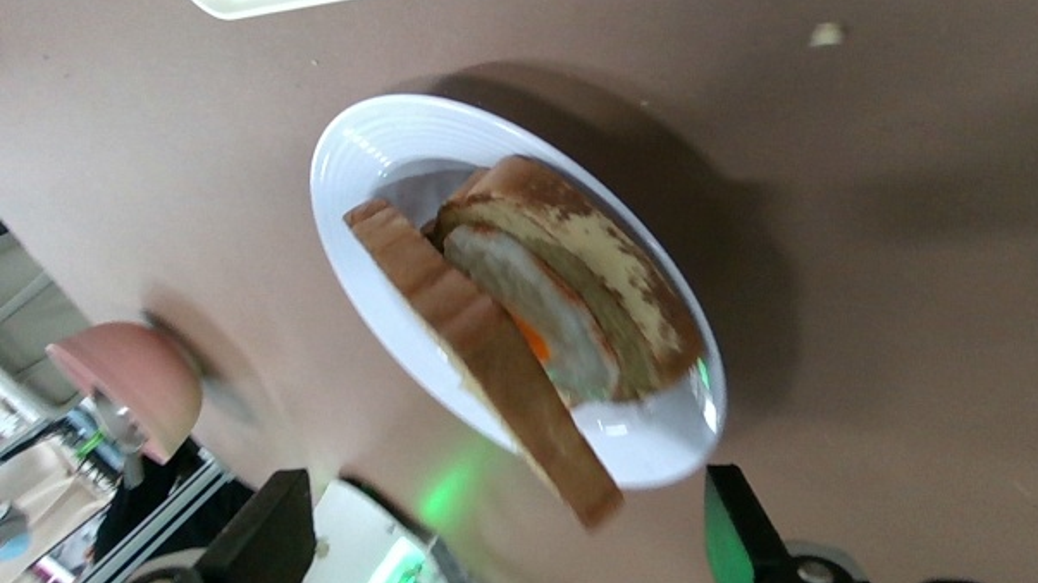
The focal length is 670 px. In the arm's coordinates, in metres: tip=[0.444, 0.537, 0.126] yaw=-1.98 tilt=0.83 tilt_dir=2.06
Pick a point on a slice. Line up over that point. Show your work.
Slice: pixel (500, 370)
Spot straight below the gripper: (660, 279)
Offset right in the picture ≈ -0.032 m
Offset up in the picture ≈ -0.022 m
Picture right, in the arm's axes = (cos(yaw), sin(yaw)) = (cos(-1.98), sin(-1.98)) = (-0.398, -0.917)
Picture up, in the arm's axes = (-sin(yaw), cos(yaw)) = (0.917, -0.398)
Move = offset right · picture right + offset up · picture up = -0.032 · (-0.398, -0.917) + (-0.022) · (0.917, -0.398) = (-0.007, 0.038) m
Target = tip + move = (0.444, 0.537) + (-0.007, 0.038) = (0.437, 0.575) m
Distance to move = √((-0.007)² + 0.038²) = 0.039 m
Already lined up (within 0.02 m)? 0.039 ≥ 0.02, so no
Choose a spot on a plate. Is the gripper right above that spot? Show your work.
Plate: pixel (345, 164)
Spot straight below the gripper: (660, 279)
Offset right in the picture ≈ -0.159 m
Offset up in the picture ≈ -0.022 m, after correcting for the viewing angle (in raw pixels, the point is above the landing spot)
Picture right, in the arm's axes = (cos(yaw), sin(yaw)) = (cos(-1.98), sin(-1.98)) = (-0.398, -0.917)
Picture up, in the arm's axes = (-sin(yaw), cos(yaw)) = (0.917, -0.398)
Move = offset right · picture right + offset up · picture up = -0.159 · (-0.398, -0.917) + (-0.022) · (0.917, -0.398) = (0.043, 0.155) m
Target = tip + move = (0.444, 0.537) + (0.043, 0.155) = (0.487, 0.692) m
Distance to move = √(0.043² + 0.155²) = 0.161 m
Lined up (within 0.02 m)? 0.161 ≥ 0.02, so no
